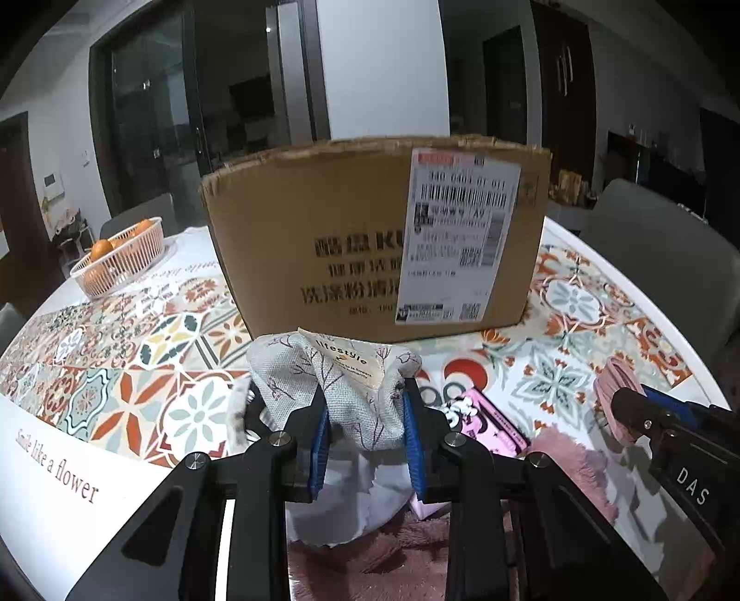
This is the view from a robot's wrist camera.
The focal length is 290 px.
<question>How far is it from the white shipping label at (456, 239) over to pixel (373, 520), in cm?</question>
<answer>About 16.2 centimetres.</answer>
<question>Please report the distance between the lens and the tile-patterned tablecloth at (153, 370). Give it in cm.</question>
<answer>About 22.1 centimetres.</answer>
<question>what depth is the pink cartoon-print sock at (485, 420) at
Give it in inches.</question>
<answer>About 5.3 inches.</answer>
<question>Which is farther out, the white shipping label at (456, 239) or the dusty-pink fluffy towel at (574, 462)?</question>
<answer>The white shipping label.</answer>
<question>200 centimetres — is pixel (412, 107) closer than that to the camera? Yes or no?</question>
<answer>Yes.</answer>
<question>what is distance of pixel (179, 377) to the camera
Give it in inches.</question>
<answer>About 8.4 inches.</answer>
